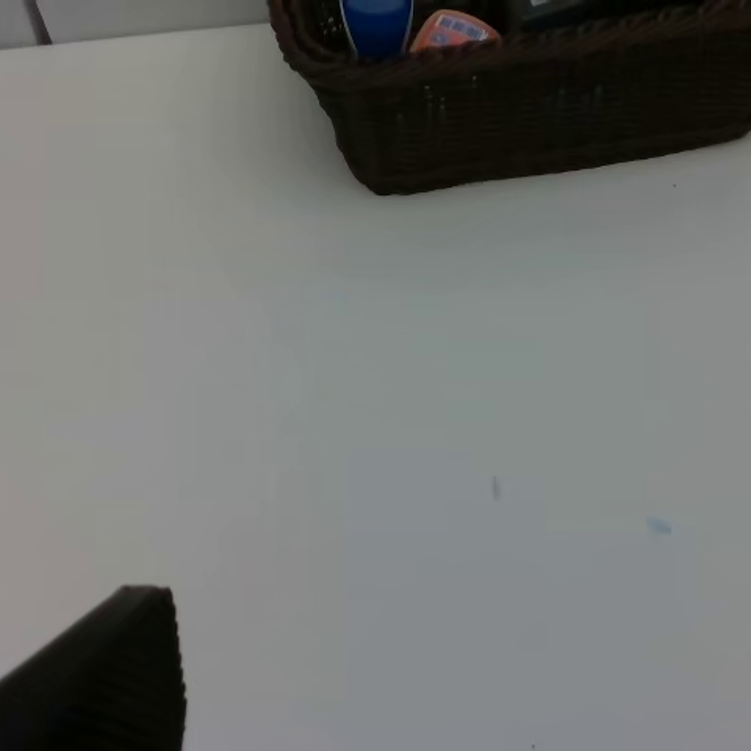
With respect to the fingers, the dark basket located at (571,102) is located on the right.
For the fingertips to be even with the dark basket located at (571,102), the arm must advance 37.6 cm.
